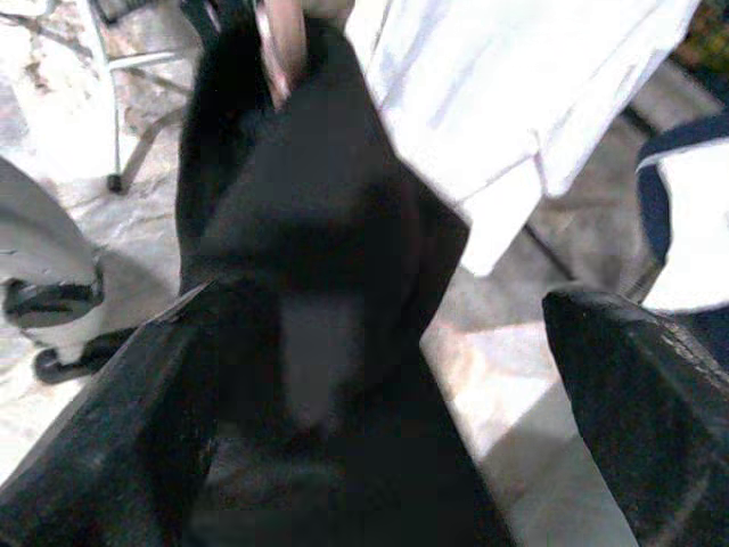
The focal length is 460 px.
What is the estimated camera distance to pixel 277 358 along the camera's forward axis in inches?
4.06

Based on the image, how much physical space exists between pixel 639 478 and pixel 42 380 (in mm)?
878

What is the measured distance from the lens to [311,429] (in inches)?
4.36

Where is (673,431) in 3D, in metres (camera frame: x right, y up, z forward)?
(0.041, -0.022, 0.062)

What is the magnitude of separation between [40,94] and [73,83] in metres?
0.070

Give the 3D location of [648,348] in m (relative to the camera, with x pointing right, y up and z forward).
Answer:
(0.042, -0.012, 0.069)

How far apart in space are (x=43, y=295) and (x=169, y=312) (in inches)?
18.66

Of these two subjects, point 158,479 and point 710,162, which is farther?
point 710,162

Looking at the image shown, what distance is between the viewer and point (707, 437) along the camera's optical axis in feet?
0.181

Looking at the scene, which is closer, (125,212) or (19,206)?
(19,206)

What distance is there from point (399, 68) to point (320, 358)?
0.638 meters

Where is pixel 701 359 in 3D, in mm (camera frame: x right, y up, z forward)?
(49, -13, 67)

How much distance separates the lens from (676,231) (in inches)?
20.52

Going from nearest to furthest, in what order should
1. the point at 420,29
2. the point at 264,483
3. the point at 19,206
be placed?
the point at 264,483, the point at 19,206, the point at 420,29

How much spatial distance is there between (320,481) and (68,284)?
1.528 ft

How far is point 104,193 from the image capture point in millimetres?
928

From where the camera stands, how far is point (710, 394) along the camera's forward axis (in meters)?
0.060

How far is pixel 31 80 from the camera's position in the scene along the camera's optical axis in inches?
40.11

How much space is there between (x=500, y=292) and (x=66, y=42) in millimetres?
1178

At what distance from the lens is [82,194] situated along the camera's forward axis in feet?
3.003

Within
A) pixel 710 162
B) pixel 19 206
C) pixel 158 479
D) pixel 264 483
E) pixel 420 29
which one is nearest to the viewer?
pixel 158 479

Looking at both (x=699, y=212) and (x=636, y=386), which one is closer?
(x=636, y=386)

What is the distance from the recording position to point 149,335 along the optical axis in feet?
0.227
